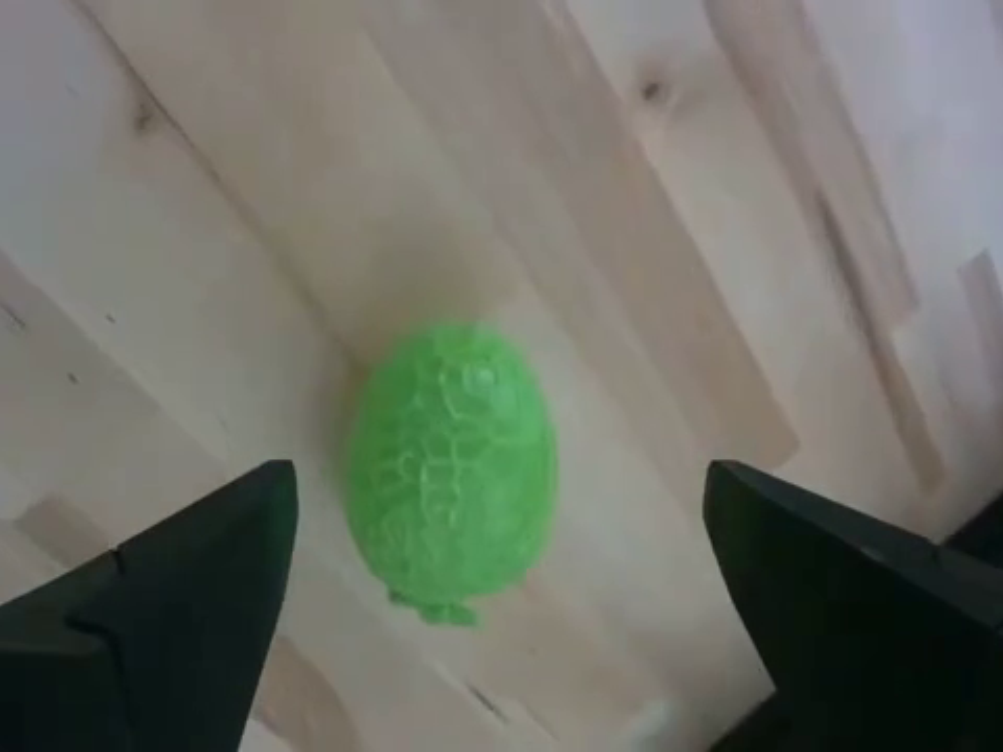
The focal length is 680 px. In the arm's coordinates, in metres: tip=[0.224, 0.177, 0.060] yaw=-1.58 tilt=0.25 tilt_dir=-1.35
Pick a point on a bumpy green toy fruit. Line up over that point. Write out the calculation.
Bumpy green toy fruit: pixel (452, 441)
Spot straight below the gripper: (466, 415)
Error right in the picture ≈ -0.003 m
Error up in the picture ≈ -0.005 m
Picture right, in the arm's axes = (cos(yaw), sin(yaw)) = (cos(-1.58), sin(-1.58)) = (-0.009, -1.000)
Picture up, in the arm's axes = (-sin(yaw), cos(yaw)) = (1.000, -0.009)
Move = error right × picture right + error up × picture up = -0.003 × (-0.009, -1.000) + (-0.005) × (1.000, -0.009) = (-0.005, 0.003) m
New position = tip + move = (0.224, 0.177) + (-0.005, 0.003) = (0.219, 0.180) m
Length of the move = √((-0.005)² + 0.003²) = 0.006 m
Lined up before moving (within 0.02 m)? 0.006 < 0.02, so yes
